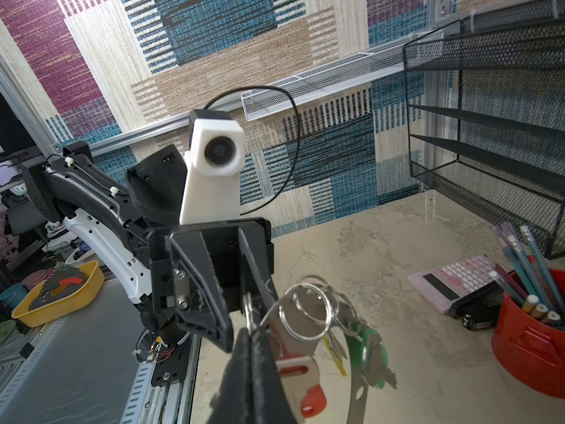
the red pencil cup near column 519, row 340 lateral position vs fingertips (centimetres): right: 33.2
depth of the red pencil cup near column 519, row 340 (centimetres): 29.2
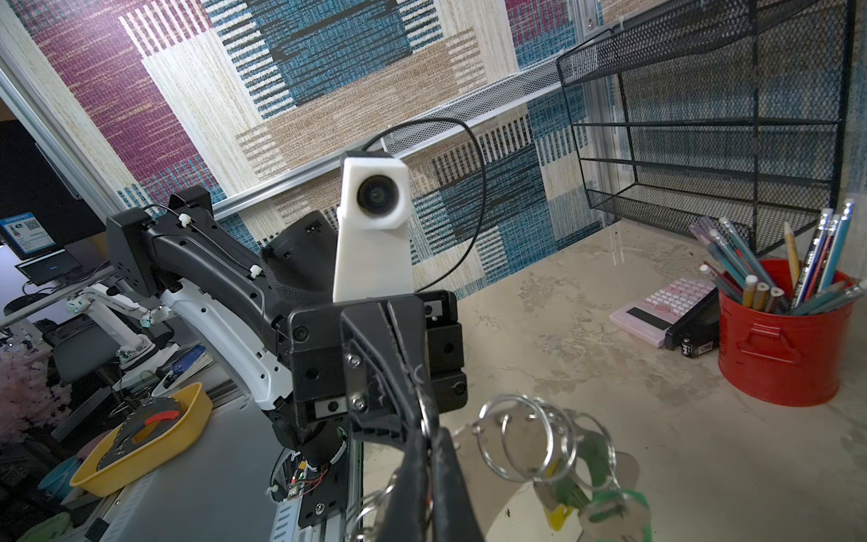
the red pencil cup near column 781, row 354 lateral position vs fingertips (centimetres): right: 34.8
depth of the red pencil cup near column 781, row 354 (centimetres): 29.8
